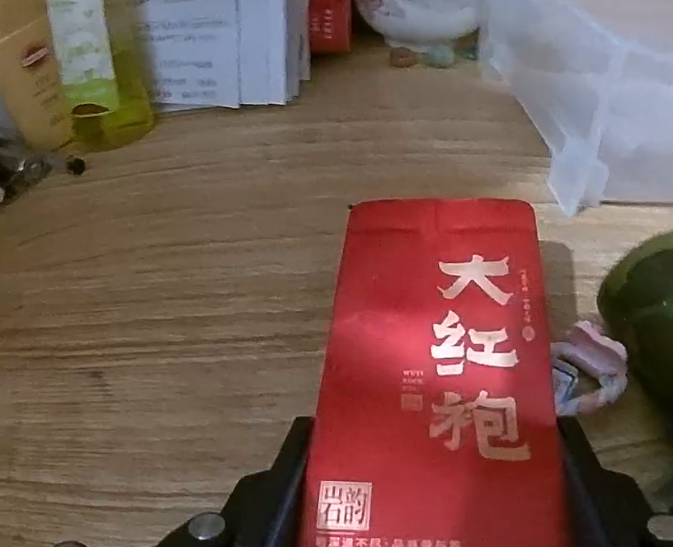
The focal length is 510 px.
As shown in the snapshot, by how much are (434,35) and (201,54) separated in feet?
0.479

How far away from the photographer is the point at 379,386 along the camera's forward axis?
0.358ft

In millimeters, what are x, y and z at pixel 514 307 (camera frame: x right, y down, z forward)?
(43, 8, 118)

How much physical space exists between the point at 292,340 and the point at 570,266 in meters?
0.104

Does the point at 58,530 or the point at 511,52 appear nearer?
the point at 58,530

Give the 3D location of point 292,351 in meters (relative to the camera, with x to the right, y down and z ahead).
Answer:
(-0.014, 0.023, 0.154)

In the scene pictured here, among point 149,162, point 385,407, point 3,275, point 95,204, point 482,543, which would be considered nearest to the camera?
point 482,543

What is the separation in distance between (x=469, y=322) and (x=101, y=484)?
11.2 centimetres

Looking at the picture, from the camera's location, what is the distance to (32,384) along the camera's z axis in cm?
15.0

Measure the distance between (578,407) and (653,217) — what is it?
0.119 metres

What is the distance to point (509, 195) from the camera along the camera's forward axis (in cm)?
20.5

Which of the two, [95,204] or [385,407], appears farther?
[95,204]

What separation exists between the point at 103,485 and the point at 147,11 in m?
0.226

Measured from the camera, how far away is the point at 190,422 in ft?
0.455

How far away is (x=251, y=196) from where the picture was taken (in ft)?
0.697

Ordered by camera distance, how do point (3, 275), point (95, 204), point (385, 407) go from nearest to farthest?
1. point (385, 407)
2. point (3, 275)
3. point (95, 204)

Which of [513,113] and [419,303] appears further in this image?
[513,113]

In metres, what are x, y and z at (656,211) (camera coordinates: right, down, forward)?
(0.142, -0.030, 0.195)

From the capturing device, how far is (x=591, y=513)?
7.3 centimetres

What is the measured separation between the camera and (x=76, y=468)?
128 mm

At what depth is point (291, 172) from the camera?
0.732 feet

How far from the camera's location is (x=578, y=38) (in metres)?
0.168

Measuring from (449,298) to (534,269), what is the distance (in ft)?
0.079
